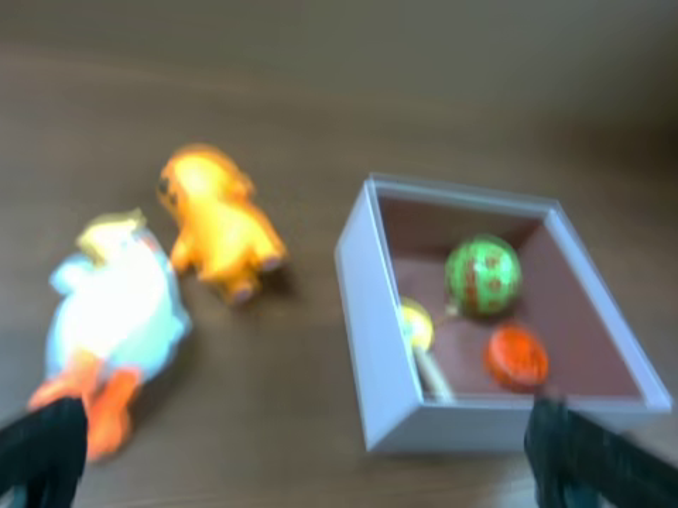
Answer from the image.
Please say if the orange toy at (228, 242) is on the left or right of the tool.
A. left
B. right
A
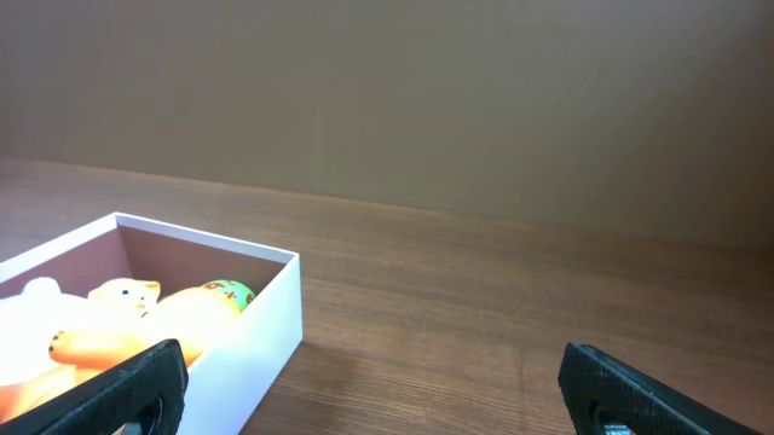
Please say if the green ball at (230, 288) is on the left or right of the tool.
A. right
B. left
B
